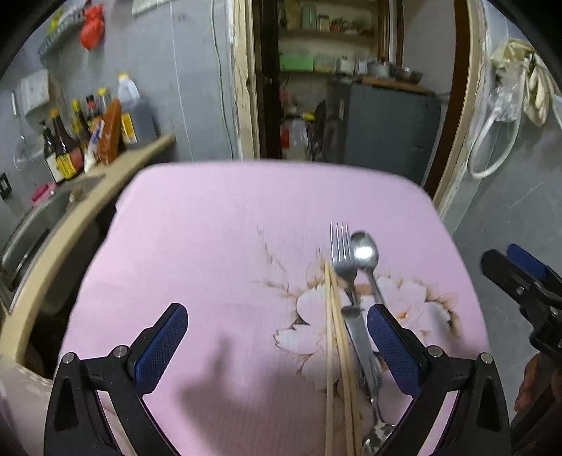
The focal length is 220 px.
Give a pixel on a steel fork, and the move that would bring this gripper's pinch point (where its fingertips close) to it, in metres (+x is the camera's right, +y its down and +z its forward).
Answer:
(342, 261), offset (0.069, -0.016, 0.092)

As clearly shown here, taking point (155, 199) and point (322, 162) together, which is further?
point (322, 162)

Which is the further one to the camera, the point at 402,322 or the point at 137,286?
the point at 137,286

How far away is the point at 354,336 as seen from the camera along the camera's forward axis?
16.4cm

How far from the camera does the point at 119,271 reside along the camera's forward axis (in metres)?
0.21

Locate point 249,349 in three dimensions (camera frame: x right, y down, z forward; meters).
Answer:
(-0.023, 0.088, 0.163)

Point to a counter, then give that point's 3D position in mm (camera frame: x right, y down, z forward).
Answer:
[105,196], at (-365, -102, 339)

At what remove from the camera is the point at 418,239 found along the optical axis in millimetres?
235

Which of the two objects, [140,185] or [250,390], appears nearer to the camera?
[250,390]

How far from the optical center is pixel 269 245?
0.24 metres

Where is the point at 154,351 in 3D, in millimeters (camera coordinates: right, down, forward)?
(-49, 43, 68)

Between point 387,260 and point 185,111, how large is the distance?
63.8 centimetres

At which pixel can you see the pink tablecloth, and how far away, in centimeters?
[210, 245], 23.9 centimeters

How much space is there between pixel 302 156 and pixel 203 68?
1141 millimetres

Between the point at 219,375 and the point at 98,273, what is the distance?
0.20 m

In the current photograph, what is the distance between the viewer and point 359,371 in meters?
0.14

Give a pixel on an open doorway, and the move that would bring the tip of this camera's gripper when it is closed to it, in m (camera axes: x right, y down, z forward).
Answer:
(334, 87), offset (0.305, -0.882, 0.782)

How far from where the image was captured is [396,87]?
26.07 inches

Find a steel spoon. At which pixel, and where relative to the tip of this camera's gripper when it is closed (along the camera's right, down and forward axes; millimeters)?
(365, 255), offset (94, -22, 88)

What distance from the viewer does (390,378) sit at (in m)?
0.13

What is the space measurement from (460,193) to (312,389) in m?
0.82

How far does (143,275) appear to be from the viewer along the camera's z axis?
207mm
